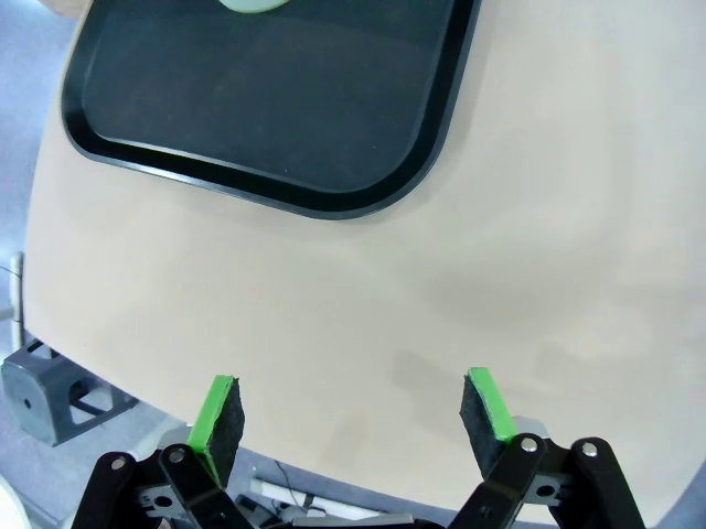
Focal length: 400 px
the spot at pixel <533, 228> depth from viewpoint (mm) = 204
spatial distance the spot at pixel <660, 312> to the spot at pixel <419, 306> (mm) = 160
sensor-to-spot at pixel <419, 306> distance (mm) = 219
